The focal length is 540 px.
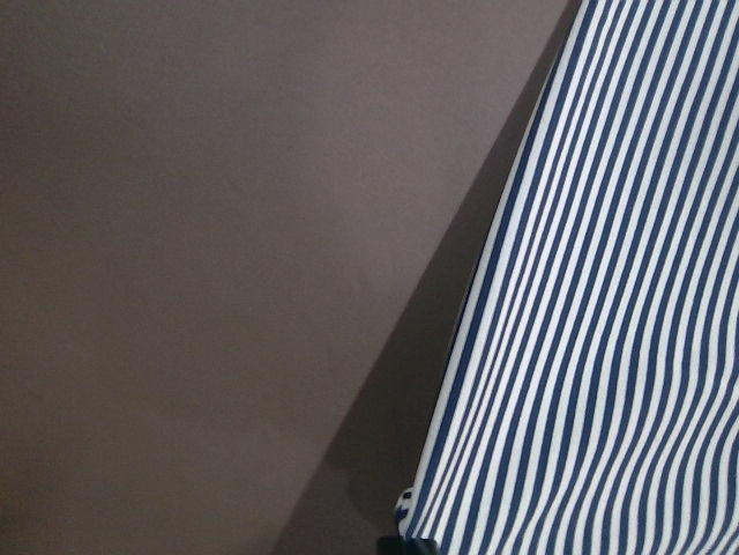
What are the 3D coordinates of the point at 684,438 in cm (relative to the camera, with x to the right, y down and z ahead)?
(12.2, 6.2, 20.8)

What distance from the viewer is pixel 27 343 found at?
0.666ft

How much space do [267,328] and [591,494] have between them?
0.138 m

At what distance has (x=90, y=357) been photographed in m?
0.204

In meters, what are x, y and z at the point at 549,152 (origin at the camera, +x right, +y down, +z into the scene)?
(0.070, -0.049, 0.208)

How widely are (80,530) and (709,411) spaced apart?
24.5 cm

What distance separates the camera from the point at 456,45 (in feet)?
0.711

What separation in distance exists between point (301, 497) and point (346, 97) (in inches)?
6.16

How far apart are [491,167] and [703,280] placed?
97mm

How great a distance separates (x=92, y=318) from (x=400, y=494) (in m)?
0.134

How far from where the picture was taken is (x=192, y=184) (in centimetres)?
20.8

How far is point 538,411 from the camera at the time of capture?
0.201 metres

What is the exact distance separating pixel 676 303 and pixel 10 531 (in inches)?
10.59

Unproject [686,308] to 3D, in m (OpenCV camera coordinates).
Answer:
(0.126, 0.011, 0.213)

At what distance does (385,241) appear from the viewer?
211 mm

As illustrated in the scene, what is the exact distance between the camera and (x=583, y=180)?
20.8 centimetres

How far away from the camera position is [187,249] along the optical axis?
0.679 feet

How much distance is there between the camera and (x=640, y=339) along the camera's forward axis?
209 millimetres
